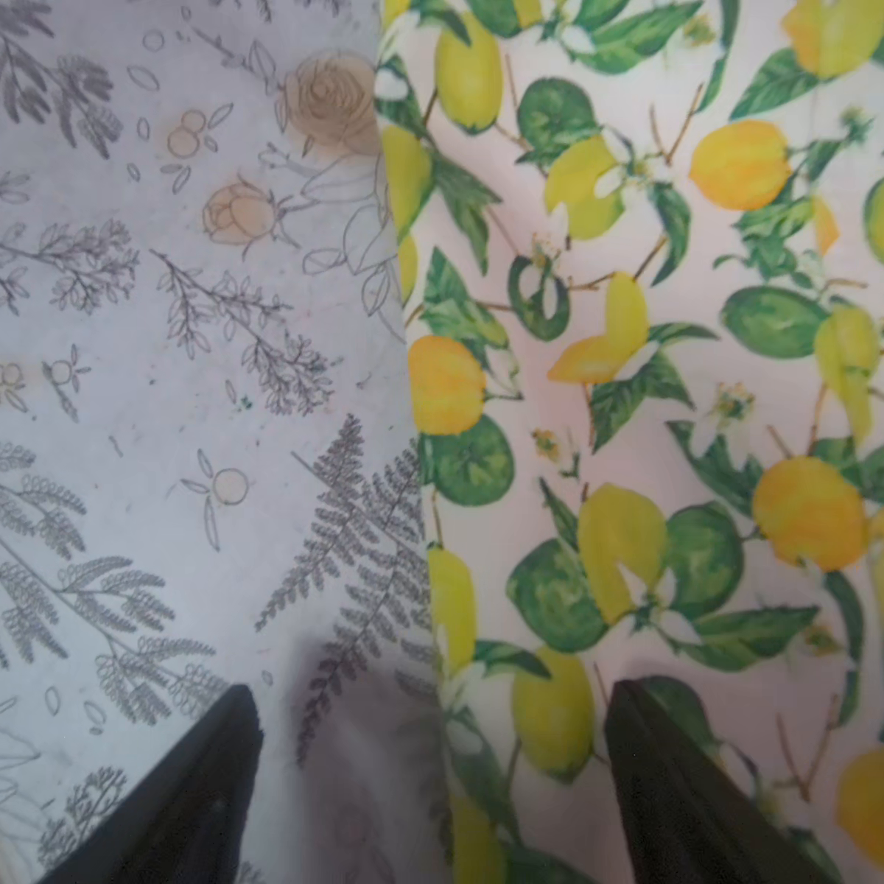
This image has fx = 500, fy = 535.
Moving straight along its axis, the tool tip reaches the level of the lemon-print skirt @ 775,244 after 2.4 inches.
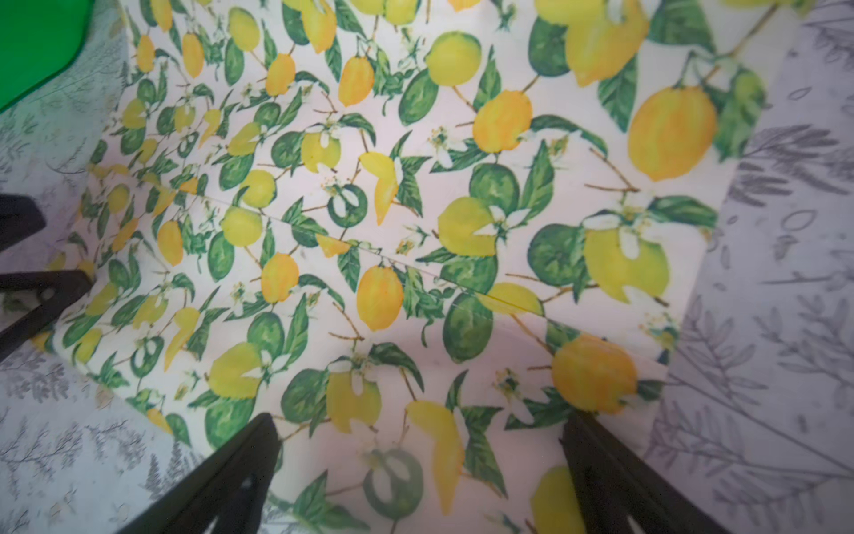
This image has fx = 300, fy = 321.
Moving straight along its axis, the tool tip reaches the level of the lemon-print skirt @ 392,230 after 2.5 inches.
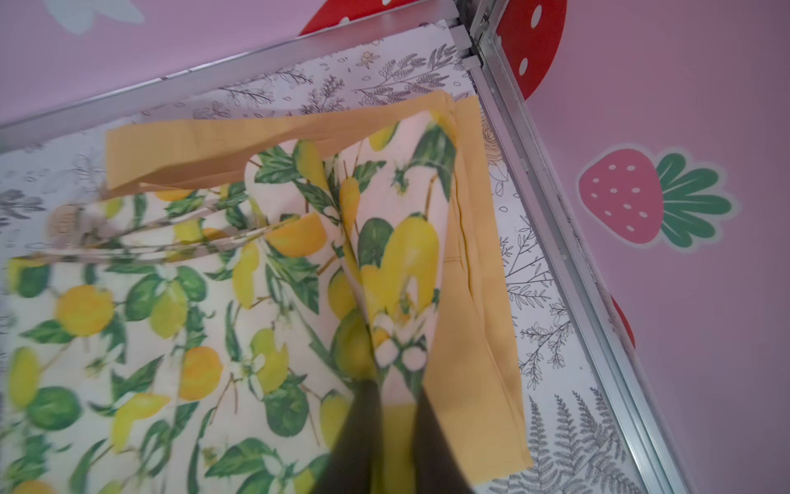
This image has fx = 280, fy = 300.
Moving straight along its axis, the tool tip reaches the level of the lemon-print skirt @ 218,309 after 1.7 inches.
